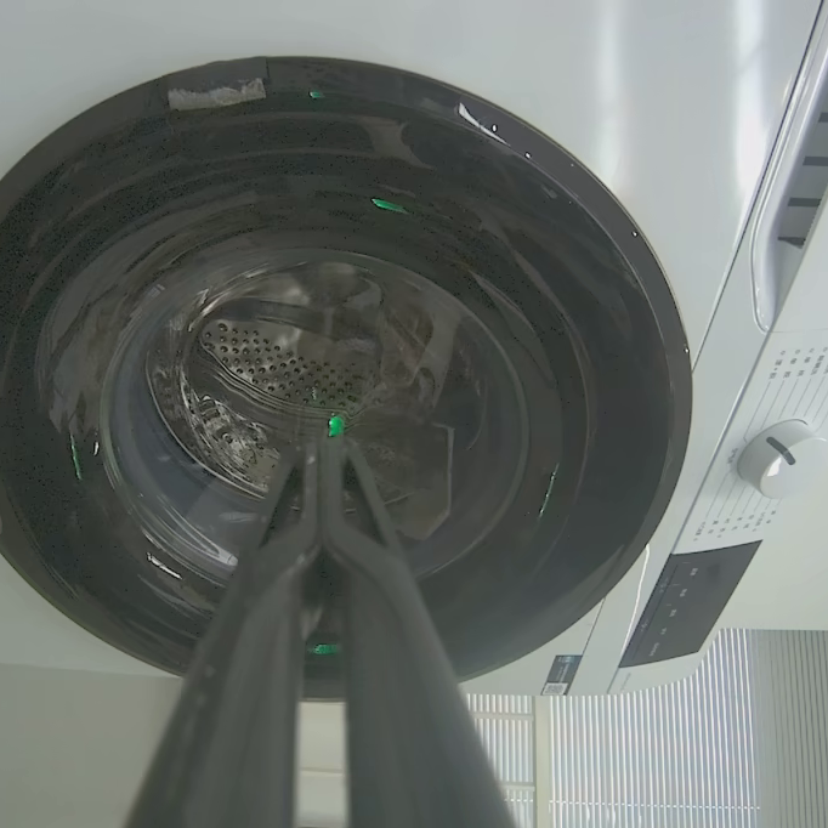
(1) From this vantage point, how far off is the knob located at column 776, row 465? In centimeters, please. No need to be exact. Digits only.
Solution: 45
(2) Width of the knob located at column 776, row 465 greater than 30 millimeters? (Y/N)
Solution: Y
